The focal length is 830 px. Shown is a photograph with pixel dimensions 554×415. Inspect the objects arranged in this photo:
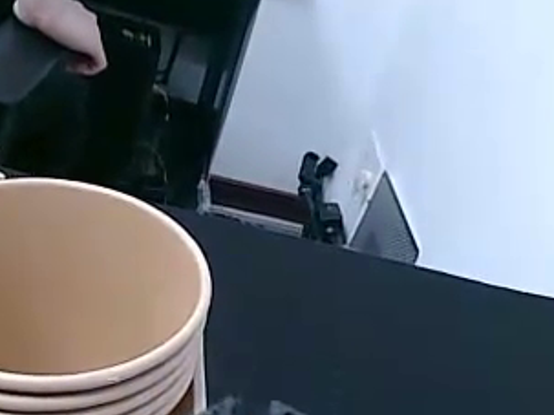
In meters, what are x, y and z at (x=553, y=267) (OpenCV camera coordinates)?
(0.357, 0.078, 1.064)

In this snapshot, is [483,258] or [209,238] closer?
[209,238]

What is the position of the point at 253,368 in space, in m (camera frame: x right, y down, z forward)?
(-0.014, 0.092, 0.472)

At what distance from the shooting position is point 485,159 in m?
1.265

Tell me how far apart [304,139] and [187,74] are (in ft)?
1.083

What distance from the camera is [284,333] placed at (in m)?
0.507

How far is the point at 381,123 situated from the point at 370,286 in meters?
1.113

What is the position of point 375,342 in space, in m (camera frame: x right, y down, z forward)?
(0.063, 0.087, 0.527)

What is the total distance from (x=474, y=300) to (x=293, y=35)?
139.0 cm

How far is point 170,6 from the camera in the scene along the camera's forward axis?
1.949 metres

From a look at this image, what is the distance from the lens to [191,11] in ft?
6.417

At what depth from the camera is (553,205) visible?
1.086 metres

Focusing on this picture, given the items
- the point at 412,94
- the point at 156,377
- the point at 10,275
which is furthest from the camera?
the point at 412,94

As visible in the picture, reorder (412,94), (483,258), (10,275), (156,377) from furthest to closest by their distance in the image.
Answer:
1. (412,94)
2. (483,258)
3. (10,275)
4. (156,377)

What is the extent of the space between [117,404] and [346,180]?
163.0 centimetres

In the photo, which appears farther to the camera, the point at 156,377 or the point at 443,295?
the point at 443,295

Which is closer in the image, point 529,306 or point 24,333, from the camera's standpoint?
point 24,333

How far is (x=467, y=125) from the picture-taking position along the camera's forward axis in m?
1.337

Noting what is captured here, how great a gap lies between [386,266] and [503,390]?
0.417 ft

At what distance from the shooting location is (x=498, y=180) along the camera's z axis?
1.222 m

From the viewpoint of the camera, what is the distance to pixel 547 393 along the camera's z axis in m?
0.532

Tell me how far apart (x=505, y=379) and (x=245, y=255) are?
0.624 ft

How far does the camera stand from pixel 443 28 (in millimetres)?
1472
